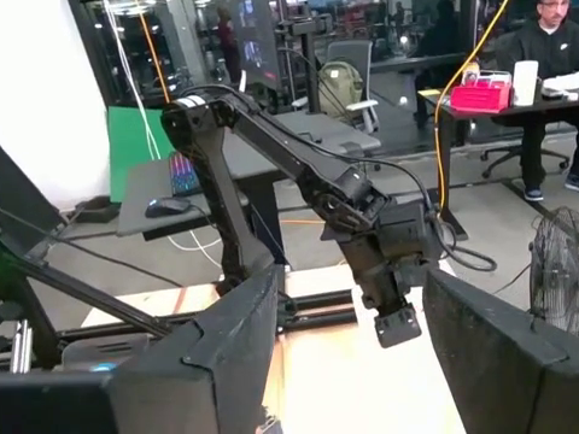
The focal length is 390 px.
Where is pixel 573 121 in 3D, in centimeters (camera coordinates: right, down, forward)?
(188.3, -63.6, 243.1)

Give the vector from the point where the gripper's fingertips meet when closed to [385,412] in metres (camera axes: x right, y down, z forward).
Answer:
(0.113, 0.251, 0.417)

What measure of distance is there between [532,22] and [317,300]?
8.364 ft

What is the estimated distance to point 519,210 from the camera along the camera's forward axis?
97.14 inches

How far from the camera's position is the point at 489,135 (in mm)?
3356

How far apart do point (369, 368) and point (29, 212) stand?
3061 mm

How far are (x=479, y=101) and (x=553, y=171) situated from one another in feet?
4.658

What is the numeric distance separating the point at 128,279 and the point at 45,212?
3.711 feet

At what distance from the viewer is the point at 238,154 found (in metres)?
1.182

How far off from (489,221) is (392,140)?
1445 millimetres

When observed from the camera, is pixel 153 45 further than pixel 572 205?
Yes

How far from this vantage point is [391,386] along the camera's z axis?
22.08 inches

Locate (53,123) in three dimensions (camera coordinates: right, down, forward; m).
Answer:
(-1.850, -0.736, 3.194)

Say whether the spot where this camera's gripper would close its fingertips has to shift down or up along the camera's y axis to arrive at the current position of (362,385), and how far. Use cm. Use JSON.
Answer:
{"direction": "down", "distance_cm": 23.2}

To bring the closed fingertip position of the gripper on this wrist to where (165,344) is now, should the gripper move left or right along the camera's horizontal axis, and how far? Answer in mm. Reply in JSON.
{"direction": "left", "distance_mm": 40}

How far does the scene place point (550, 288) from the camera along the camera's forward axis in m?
1.345

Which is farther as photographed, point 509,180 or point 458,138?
point 458,138

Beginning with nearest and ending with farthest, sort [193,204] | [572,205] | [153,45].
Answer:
[193,204]
[572,205]
[153,45]

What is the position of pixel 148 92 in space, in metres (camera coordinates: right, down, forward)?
(-1.213, -1.085, 3.474)

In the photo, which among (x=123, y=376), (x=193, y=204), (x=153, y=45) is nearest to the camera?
(x=123, y=376)

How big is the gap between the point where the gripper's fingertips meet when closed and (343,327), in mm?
608

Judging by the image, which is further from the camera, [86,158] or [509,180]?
[86,158]

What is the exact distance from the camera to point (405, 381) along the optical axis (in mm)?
562

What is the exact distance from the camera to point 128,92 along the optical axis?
345.8 centimetres

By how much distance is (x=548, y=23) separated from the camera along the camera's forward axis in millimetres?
2245

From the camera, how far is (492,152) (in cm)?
324.0

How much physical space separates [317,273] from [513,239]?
1.841 m
